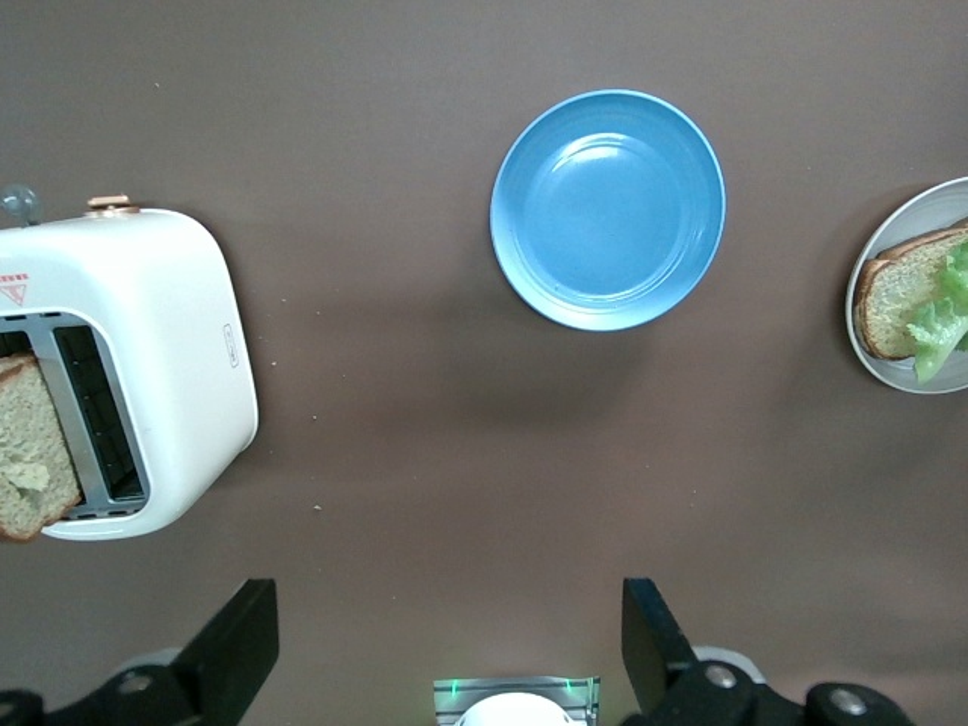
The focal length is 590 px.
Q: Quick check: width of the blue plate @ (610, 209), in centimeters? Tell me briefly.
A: For the blue plate @ (610, 209), the width is 19.8 centimeters.
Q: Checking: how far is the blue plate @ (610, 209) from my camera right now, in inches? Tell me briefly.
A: The camera is separated from the blue plate @ (610, 209) by 20.1 inches.
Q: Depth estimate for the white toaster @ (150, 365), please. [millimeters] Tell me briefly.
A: Relative to the camera, the white toaster @ (150, 365) sits at a depth of 390 millimeters.
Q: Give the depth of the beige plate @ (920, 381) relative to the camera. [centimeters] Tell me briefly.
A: The camera is separated from the beige plate @ (920, 381) by 55.3 centimeters.
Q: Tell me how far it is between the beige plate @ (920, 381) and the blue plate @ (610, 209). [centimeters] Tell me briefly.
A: The straight-line distance between the beige plate @ (920, 381) and the blue plate @ (610, 209) is 34.4 centimeters.
